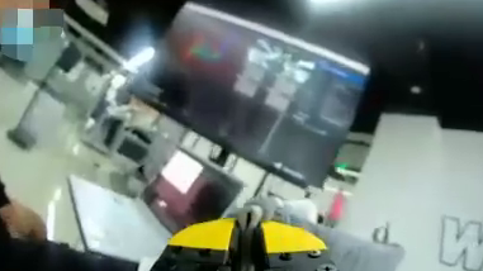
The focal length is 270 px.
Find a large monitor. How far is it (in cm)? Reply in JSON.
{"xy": [260, 105], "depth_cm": 67.2}
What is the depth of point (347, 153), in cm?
383.3
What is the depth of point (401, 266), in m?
1.904
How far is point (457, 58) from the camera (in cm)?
178.1
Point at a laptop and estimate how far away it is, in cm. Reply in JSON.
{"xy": [179, 181], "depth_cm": 72.4}
